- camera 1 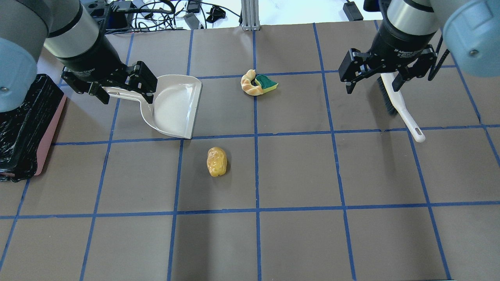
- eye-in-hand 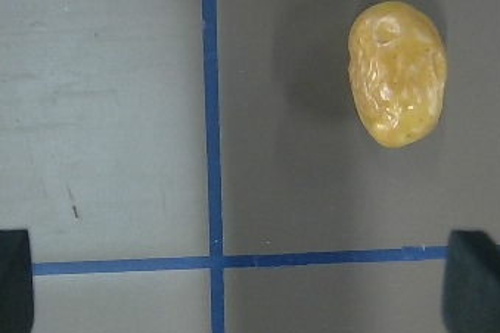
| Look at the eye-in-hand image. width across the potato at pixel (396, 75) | 6.1 centimetres |
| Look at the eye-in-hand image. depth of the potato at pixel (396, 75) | 43.2 centimetres |
